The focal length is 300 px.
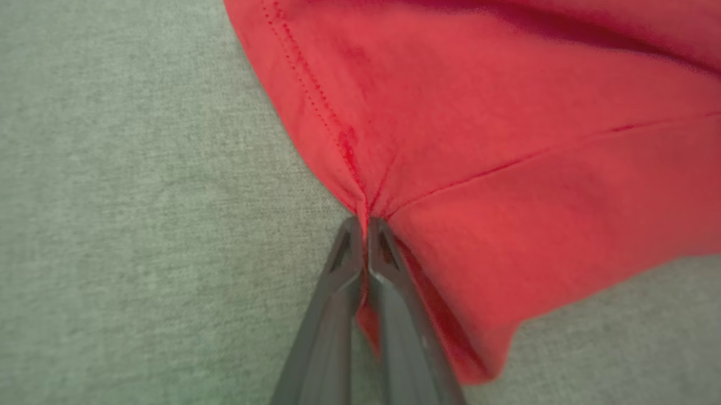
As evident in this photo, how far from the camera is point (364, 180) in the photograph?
0.335 feet

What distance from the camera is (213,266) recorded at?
3.40 inches

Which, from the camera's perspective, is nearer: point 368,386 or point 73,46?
point 368,386

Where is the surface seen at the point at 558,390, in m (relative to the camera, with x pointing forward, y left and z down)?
(0.087, -0.062, 0.058)

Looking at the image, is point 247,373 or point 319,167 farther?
point 319,167

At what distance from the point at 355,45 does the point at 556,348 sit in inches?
4.98

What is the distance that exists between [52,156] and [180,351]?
0.261 feet

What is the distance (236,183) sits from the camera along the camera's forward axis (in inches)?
3.75

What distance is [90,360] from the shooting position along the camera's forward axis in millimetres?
75

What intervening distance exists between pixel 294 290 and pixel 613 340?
0.348ft

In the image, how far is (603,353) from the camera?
92 millimetres

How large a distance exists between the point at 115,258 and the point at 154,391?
40mm

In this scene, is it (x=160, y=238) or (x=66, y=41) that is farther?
(x=66, y=41)

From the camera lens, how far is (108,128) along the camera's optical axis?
0.098 m

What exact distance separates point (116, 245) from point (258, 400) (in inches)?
2.47

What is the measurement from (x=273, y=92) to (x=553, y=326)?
0.125m

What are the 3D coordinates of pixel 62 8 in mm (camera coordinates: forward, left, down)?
(119, 128, -84)

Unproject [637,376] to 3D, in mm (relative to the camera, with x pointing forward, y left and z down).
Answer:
(92, -92, 58)

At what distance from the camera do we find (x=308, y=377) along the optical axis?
5.5 centimetres

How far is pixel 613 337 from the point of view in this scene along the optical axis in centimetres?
9.4

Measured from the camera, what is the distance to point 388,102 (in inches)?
4.39
